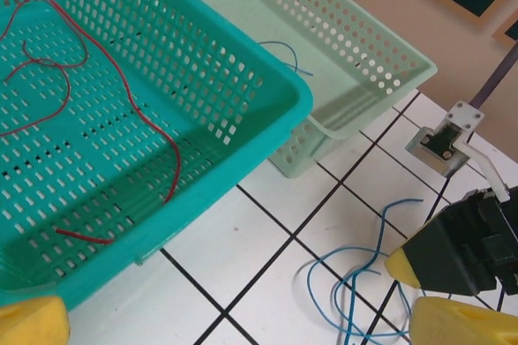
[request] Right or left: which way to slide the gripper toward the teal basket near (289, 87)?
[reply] right
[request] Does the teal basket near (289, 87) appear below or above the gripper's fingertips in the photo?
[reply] above
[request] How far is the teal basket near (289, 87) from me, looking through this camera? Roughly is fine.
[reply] around 28 centimetres
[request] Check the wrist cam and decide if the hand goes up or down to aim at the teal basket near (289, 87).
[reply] up
